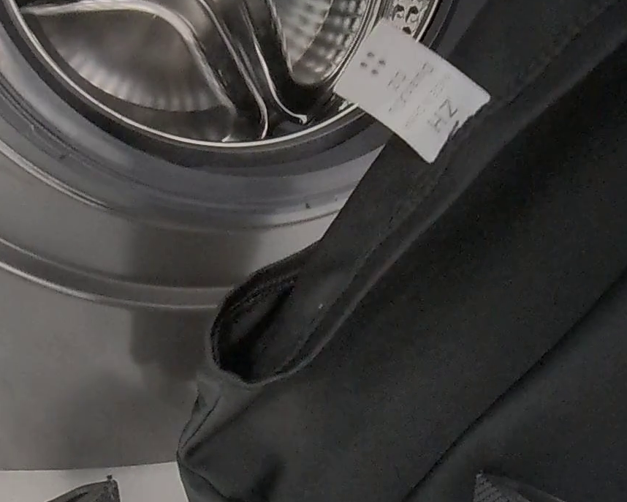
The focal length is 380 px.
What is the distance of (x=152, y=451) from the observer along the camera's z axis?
1.038 feet

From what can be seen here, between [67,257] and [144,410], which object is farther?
[144,410]

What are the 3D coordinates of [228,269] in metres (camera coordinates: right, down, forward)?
(-0.054, 0.011, 0.239)

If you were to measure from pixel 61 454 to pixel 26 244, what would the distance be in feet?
0.717

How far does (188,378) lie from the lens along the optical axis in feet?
0.902

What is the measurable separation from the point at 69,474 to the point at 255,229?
1.005 feet

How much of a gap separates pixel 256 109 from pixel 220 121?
0.051m

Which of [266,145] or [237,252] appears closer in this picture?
[237,252]

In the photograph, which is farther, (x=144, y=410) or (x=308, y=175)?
(x=144, y=410)

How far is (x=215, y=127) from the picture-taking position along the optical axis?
47.2 centimetres

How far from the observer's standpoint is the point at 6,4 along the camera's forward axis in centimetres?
15.0

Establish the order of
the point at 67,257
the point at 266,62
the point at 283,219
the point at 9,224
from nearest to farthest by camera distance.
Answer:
the point at 9,224
the point at 67,257
the point at 283,219
the point at 266,62

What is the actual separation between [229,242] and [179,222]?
3.5 cm

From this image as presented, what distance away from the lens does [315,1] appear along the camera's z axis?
437 millimetres

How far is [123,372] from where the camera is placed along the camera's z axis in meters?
0.242

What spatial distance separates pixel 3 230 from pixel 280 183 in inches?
6.13

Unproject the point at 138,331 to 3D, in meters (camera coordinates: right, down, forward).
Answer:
(-0.114, 0.051, 0.228)

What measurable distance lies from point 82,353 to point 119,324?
0.119ft

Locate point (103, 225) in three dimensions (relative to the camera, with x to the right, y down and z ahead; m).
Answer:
(-0.112, -0.016, 0.187)

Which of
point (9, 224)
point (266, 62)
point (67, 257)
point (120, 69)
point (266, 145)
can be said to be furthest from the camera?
point (266, 62)

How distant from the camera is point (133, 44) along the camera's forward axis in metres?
0.378

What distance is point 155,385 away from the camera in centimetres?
26.3

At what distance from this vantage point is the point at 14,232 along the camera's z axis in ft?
0.542
